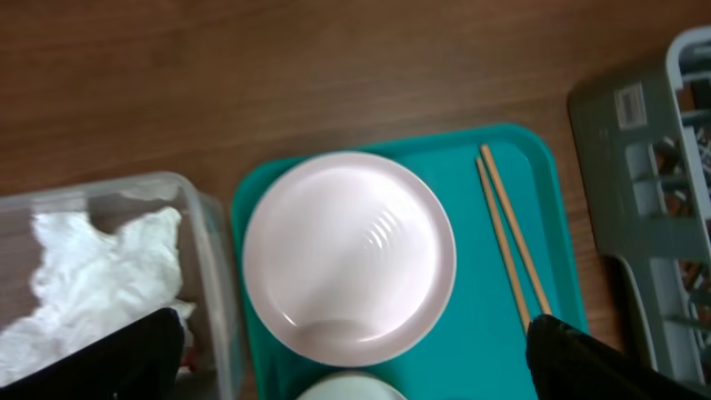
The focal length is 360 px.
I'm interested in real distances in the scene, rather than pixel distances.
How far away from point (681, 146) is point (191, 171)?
0.399 m

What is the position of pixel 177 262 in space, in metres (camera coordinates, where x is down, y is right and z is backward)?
(0.055, -0.160, -0.320)

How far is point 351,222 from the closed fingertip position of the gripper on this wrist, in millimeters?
242

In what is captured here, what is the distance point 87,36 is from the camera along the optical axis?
0.342 metres

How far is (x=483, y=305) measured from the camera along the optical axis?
34.5cm

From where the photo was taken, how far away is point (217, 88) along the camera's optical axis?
0.346 metres

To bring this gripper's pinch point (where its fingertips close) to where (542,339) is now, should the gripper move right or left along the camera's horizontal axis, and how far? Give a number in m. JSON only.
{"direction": "right", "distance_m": 0.047}

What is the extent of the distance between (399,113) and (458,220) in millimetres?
118

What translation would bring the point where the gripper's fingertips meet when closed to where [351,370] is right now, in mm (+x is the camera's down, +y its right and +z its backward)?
(123, -4, -237)

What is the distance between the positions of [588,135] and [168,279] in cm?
40.5

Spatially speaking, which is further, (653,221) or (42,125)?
(42,125)

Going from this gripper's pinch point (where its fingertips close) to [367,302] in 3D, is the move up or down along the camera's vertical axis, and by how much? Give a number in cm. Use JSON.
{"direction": "down", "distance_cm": 6.0}

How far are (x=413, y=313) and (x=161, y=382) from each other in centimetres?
27.0

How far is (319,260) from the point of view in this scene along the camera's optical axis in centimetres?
33.5

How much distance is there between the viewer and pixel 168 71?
0.344 metres

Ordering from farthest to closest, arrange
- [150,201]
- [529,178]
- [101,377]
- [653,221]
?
[529,178] → [150,201] → [653,221] → [101,377]

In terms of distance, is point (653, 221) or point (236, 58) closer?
point (653, 221)

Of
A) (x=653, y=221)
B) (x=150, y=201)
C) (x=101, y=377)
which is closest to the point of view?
(x=101, y=377)

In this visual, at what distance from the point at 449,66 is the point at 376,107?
0.281ft

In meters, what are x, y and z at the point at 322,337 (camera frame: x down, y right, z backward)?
(0.123, -0.031, -0.327)

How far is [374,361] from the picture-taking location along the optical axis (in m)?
0.316

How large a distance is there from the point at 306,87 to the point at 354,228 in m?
0.145

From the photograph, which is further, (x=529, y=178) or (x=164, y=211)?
(x=529, y=178)

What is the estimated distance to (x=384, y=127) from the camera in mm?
352

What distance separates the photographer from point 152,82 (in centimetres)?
34.3

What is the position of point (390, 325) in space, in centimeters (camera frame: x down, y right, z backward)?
(11.4, 3.1, -33.1)

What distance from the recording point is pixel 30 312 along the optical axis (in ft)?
1.061
